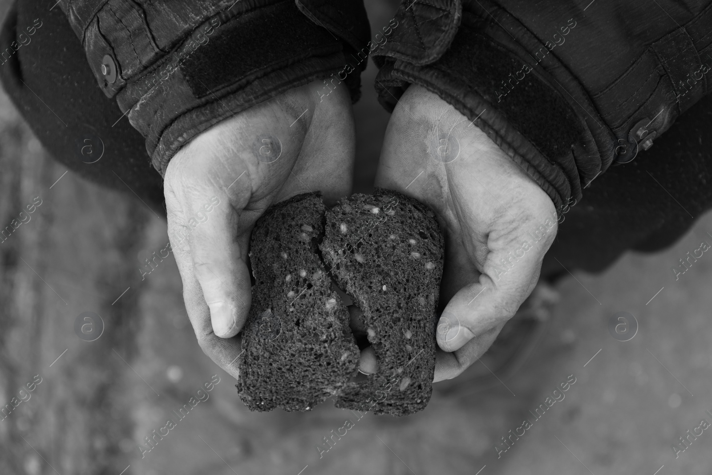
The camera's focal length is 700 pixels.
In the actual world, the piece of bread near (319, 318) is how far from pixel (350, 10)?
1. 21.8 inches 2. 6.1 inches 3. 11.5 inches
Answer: 2. 6.1 inches
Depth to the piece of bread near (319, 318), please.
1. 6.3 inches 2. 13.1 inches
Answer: 2. 13.1 inches
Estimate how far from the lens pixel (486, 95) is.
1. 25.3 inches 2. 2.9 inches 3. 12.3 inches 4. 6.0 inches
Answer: 3. 12.3 inches
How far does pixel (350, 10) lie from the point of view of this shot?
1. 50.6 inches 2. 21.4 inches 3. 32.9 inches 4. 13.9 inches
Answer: 4. 13.9 inches
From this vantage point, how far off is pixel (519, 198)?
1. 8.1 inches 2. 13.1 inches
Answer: 2. 13.1 inches
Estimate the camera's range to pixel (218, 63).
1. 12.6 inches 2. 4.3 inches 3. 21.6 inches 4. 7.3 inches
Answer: 1. 12.6 inches
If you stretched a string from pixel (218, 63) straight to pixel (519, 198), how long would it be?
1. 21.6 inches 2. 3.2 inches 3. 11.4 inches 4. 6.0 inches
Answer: 4. 6.0 inches
